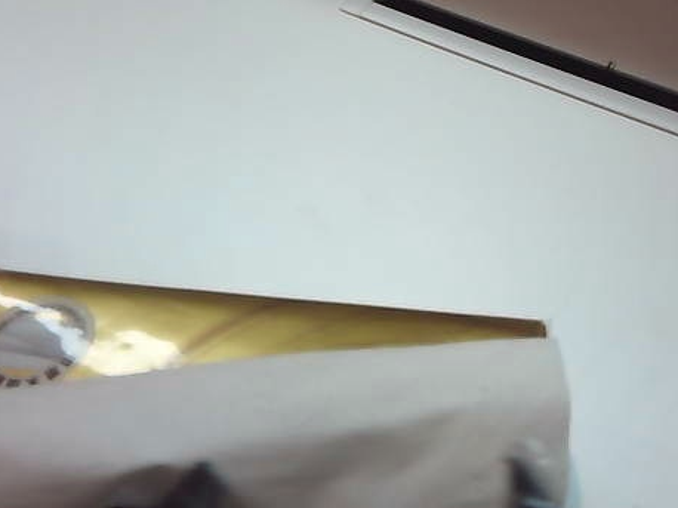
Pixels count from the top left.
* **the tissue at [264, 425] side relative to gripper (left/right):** left
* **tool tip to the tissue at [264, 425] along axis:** 1.0 cm
